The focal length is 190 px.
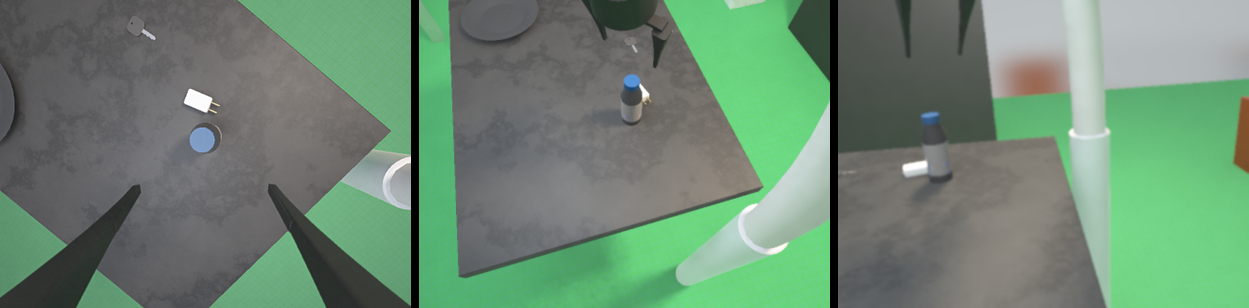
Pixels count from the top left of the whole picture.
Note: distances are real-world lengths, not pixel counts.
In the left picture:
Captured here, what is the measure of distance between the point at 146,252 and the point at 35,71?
0.417 meters

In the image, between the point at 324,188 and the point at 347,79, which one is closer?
the point at 324,188

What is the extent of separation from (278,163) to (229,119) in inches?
4.72

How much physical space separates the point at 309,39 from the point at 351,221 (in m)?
1.073

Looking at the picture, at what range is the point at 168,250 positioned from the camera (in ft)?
1.255

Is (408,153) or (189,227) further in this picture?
(408,153)

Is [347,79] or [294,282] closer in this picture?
[347,79]

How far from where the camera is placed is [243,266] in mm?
371

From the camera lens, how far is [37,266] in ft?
4.563

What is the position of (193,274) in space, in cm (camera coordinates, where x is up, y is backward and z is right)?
(-24.9, -38.4, -2.4)

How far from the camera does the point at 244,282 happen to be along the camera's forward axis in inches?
48.91

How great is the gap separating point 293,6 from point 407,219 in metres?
1.367

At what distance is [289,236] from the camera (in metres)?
1.169

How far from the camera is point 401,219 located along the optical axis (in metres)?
1.089

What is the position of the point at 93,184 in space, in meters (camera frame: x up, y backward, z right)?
(-0.061, -0.379, -0.227)

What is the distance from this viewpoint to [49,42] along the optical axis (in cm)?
34.8

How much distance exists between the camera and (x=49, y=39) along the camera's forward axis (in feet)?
1.138
